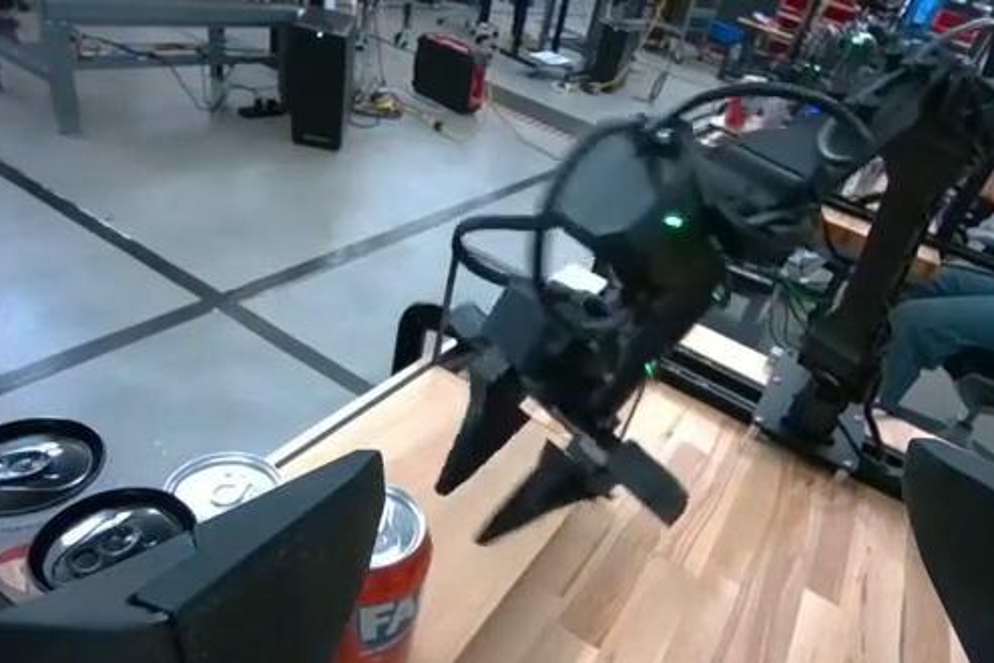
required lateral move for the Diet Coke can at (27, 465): Left.
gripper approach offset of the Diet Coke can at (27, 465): 13.8 centimetres.
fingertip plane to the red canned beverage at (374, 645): 16.4 centimetres.
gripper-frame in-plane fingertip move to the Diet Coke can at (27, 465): Left by 23.4 centimetres / down by 7.3 centimetres.
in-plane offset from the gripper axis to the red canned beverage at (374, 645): Left by 10.9 centimetres / down by 19.0 centimetres.
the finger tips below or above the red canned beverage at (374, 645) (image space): Above.
